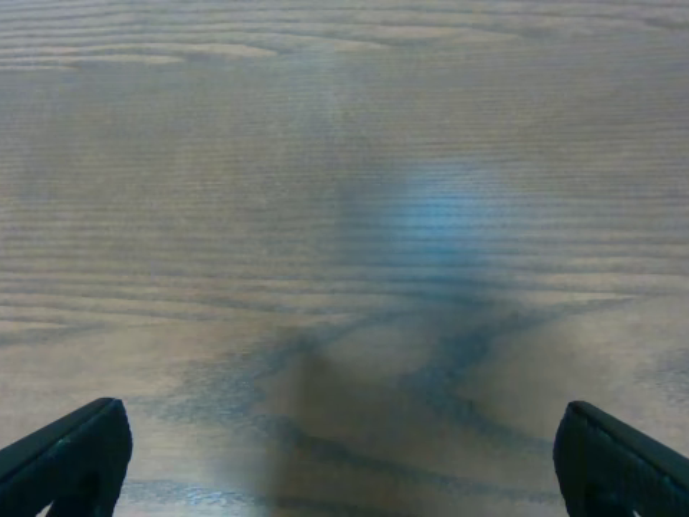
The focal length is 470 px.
Which is closest to the camera between the surface at (139,447) and the surface at (612,217)? the surface at (139,447)
Work out how far the surface at (442,134) is from the camera's viewpoint. (in metres) roughly 0.263m
How much distance separates the camera from the surface at (679,29)? (in metres) roughly 0.294m
Give me the range from the camera to the surface at (66,89). (in metres) roughly 0.292m
Tell me the distance from the viewpoint to the surface at (335,427). (in metres) roughly 0.195m
